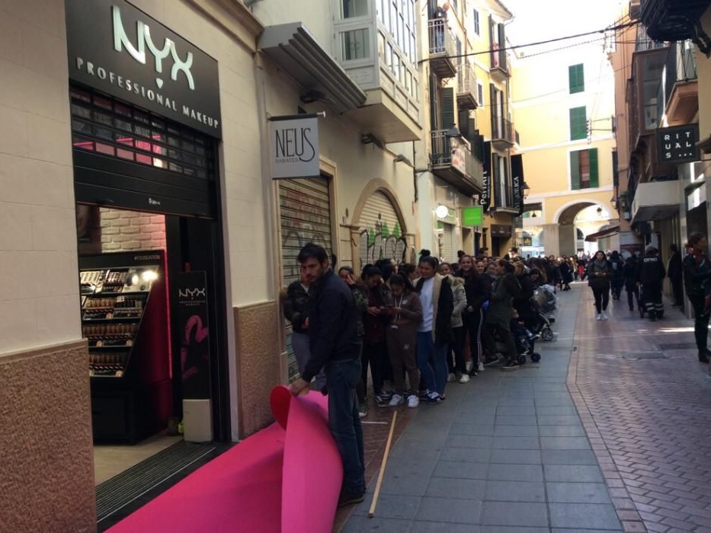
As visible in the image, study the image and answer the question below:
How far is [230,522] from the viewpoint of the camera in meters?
3.59

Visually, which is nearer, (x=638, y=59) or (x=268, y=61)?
(x=268, y=61)

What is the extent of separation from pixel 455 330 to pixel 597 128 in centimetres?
3608

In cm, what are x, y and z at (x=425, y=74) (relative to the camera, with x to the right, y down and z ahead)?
(214, -586, 1850)

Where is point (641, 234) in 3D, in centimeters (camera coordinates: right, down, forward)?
(1427, -158, 3030)

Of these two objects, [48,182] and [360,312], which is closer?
[48,182]

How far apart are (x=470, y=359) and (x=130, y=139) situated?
5939 mm

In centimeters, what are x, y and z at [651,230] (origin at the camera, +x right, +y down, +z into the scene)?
(1267, -155, 2601)

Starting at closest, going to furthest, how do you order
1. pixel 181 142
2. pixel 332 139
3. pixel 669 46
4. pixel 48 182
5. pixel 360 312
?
pixel 48 182 → pixel 181 142 → pixel 360 312 → pixel 332 139 → pixel 669 46

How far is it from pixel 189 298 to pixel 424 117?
13395 millimetres

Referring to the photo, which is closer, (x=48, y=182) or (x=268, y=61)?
(x=48, y=182)

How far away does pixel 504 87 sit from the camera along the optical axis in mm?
31839

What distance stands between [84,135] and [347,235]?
21.4 feet

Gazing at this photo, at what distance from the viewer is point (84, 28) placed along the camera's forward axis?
4.31 m

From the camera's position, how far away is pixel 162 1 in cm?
538

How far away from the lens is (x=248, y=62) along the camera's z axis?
7.09 m

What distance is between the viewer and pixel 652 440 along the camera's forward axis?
5608mm

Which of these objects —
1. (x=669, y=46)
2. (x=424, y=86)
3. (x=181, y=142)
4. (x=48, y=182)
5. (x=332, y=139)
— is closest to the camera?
(x=48, y=182)

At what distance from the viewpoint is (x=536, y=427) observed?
626 cm

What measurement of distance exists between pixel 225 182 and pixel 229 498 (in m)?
3.46

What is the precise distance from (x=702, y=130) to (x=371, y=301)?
7.22 meters

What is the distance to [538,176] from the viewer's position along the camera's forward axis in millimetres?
41742

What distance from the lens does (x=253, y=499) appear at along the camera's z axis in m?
3.78
